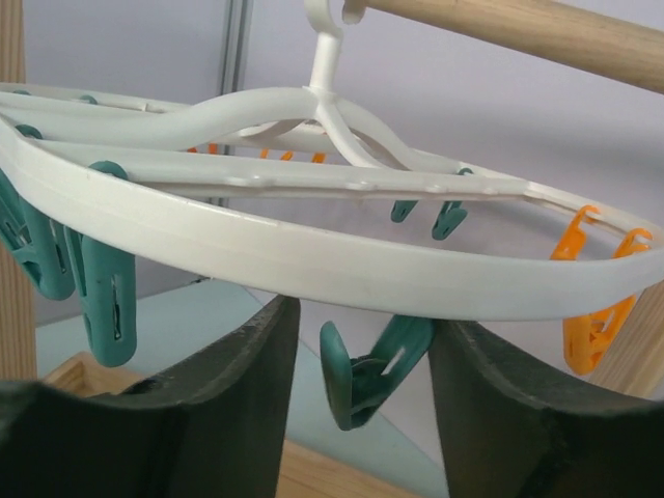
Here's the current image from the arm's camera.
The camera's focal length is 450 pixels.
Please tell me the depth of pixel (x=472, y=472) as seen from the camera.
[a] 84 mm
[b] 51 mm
[a] 84 mm
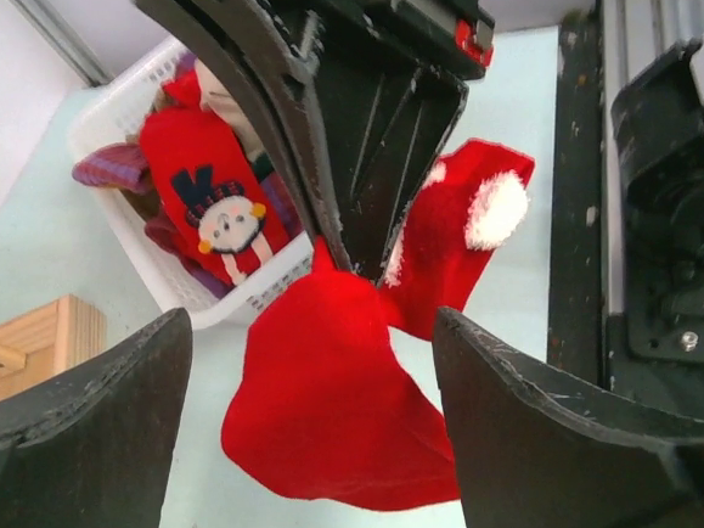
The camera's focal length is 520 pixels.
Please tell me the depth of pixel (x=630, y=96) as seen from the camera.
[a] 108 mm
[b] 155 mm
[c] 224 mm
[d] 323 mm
[d] 323 mm
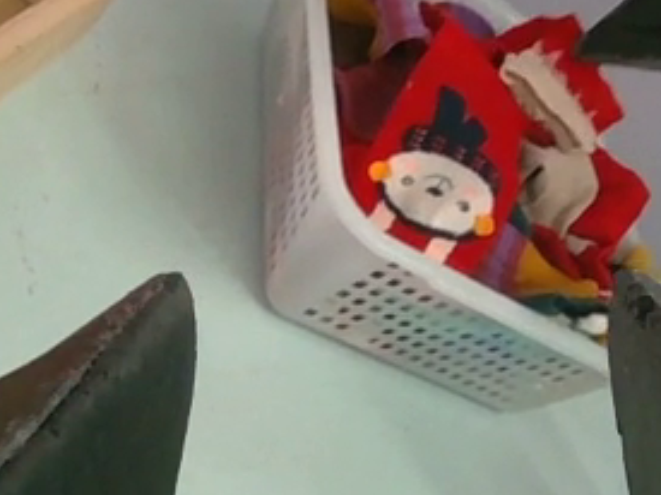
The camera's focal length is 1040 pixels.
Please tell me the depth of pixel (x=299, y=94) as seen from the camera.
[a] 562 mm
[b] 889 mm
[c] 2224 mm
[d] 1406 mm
[a] 562 mm
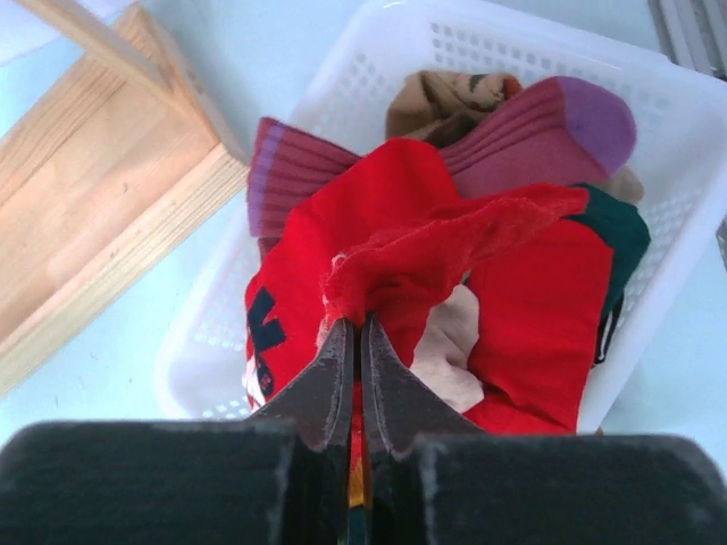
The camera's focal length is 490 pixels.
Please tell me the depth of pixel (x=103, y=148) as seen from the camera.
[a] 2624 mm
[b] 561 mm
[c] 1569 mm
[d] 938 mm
[b] 561 mm
